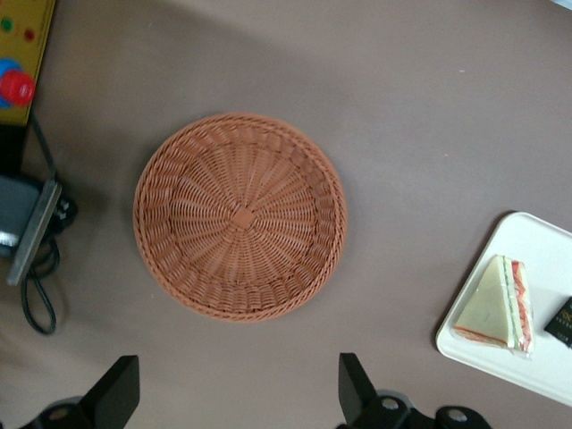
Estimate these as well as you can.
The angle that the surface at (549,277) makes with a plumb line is 90 degrees.
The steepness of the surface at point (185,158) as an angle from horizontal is 55 degrees.
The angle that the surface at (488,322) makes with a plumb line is 6 degrees.
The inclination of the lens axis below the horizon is 79 degrees.
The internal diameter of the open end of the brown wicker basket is 11 in.
